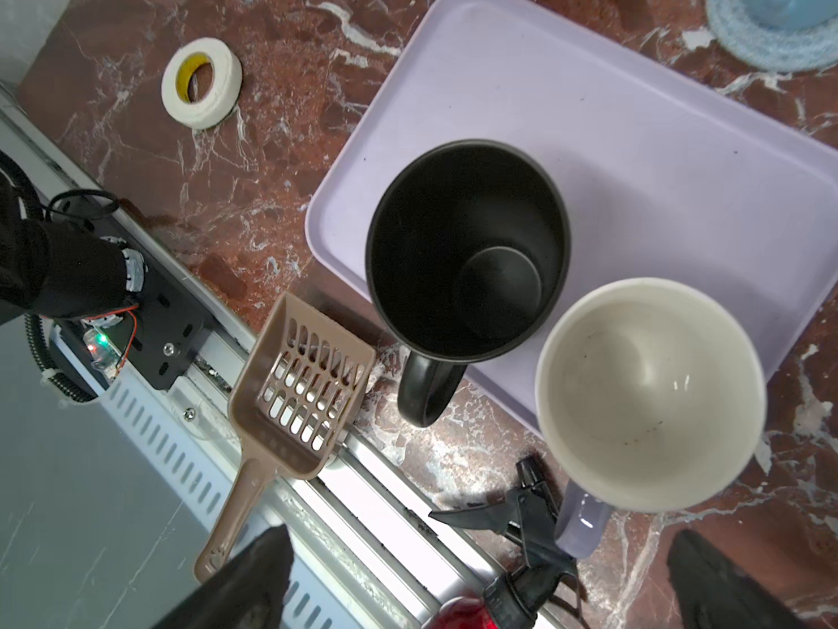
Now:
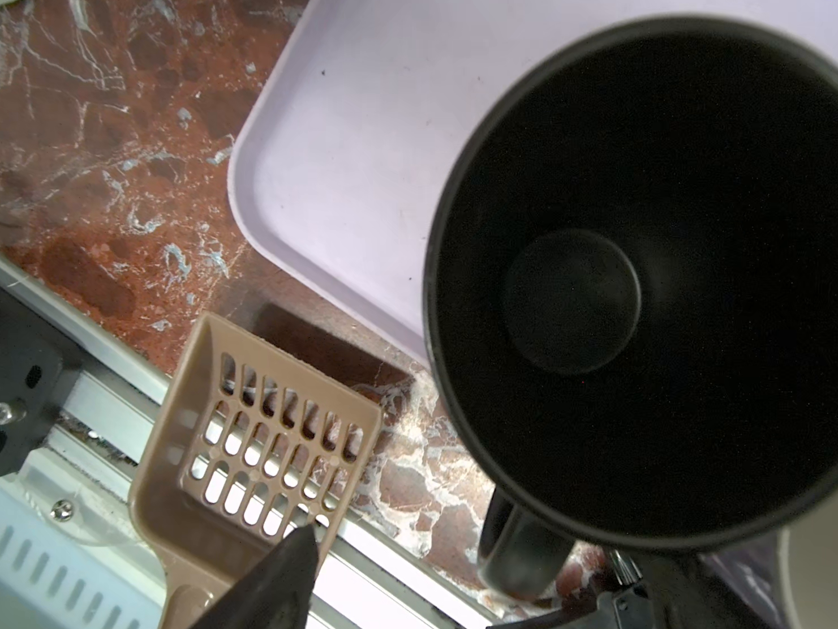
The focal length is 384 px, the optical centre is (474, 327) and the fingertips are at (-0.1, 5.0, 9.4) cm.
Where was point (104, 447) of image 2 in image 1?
[217, 380]
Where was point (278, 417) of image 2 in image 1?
[318, 363]
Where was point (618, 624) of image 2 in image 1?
[519, 513]
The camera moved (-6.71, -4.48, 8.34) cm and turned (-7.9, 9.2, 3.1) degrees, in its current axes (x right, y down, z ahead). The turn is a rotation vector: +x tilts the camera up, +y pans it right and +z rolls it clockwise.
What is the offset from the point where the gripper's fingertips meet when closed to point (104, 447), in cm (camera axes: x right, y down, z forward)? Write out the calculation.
In image 1: (217, 380)
Lens distortion: small
Without the rotation = (217, 380) rotated by (7.9, -9.2, -3.1) degrees = (123, 347)
Shift in y = 347 - 447 = -100 px
Pixels from centre = 347 - 327 = 20 px
Depth = (focal length × move down - pixels from centre × move ahead) / shift = (384 × (-4.48) - 20 × 8.34) / (-100) = (-1720.32 - 166.8) / (-100) = -1887.12 / (-100) = 18.9 cm
Right of the camera ≈ -18.3 cm
Down from the camera ≈ 5.5 cm
Offset = (right, down, depth) - fingertips = (-18.3, 5.5, 18.9) - (-0.1, 5.0, 9.4) = (-18.2, 0.5, 9.5) cm
Is that point where the fingertips would close? no
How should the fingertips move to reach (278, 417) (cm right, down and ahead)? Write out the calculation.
In image 1: (318, 363)
Lens distortion: small
Without the rotation = (318, 363) rotated by (7.9, -9.2, -3.1) degrees = (242, 321)
Shift in y = 321 - 417 = -96 px
Pixels from centre = 321 - 327 = -6 px
Depth = (focal length × move down - pixels from centre × move ahead) / shift = (384 × (-4.48) - (-6) × 8.34) / (-96) = (-1720.32 - (-50.04)) / (-96) = -1670.28 / (-96) = 17.4 cm
Right of the camera ≈ -8.9 cm
Down from the camera ≈ 3.8 cm
Offset = (right, down, depth) - fingertips = (-8.9, 3.8, 17.4) - (-0.1, 5.0, 9.4) = (-8.8, -1.2, 8.0) cm
Is that point where the fingertips would close? no
